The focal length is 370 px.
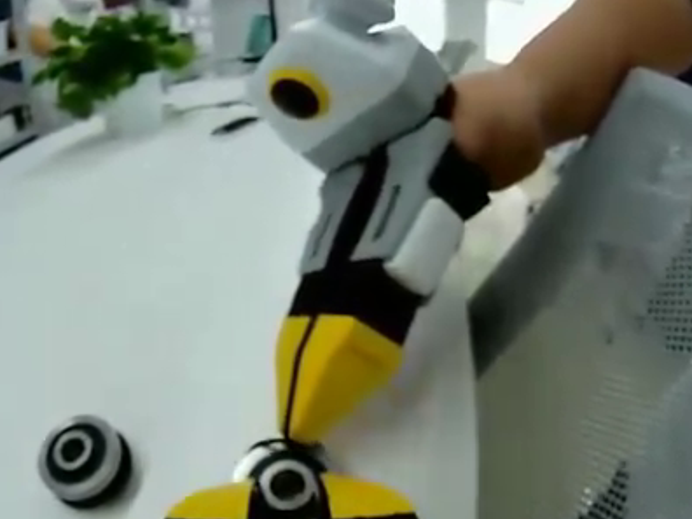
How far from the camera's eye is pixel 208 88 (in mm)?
1246

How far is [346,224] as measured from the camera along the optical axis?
161 millimetres

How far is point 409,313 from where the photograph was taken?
0.126m

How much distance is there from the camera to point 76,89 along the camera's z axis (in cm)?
54.5

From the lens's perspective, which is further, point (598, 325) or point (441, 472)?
point (598, 325)

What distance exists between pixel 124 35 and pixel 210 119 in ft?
0.869

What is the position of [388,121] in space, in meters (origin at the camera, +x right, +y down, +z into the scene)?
(0.019, -0.056, 0.144)

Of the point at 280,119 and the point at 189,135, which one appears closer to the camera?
the point at 280,119

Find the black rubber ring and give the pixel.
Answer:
(269, 470)

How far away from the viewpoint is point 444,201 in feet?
0.424

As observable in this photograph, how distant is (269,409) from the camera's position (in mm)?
158

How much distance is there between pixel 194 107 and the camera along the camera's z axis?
86.2cm

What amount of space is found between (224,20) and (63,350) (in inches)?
206.95

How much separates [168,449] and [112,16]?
82.7cm

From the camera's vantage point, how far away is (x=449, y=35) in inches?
167.48

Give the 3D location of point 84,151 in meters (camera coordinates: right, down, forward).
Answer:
(-0.520, -0.247, 0.607)

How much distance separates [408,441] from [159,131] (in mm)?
737

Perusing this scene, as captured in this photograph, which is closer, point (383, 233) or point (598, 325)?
point (383, 233)
